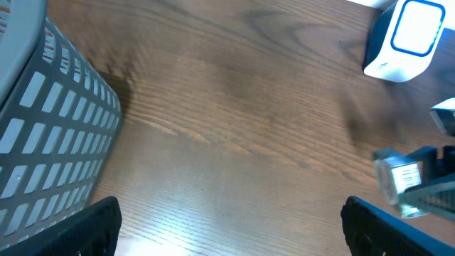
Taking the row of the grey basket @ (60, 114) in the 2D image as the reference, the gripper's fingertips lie below it.
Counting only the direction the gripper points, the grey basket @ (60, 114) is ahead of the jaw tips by 12.1 cm.
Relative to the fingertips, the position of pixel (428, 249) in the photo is lower.
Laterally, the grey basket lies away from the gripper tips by 15.2 cm to the left.
